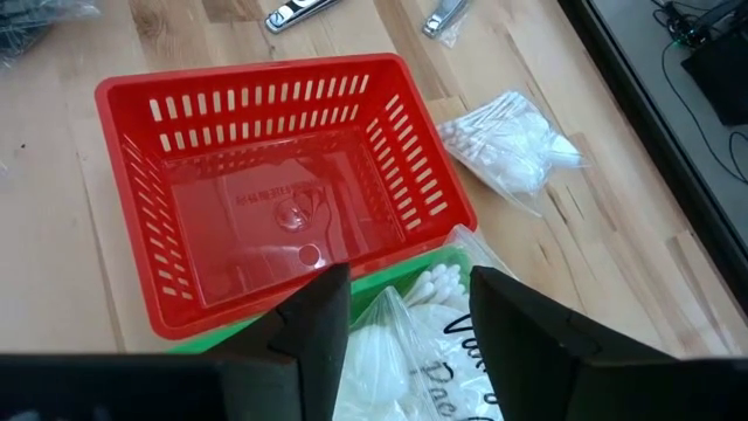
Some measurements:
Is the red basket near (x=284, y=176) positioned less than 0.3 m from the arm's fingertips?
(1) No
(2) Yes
(2) Yes
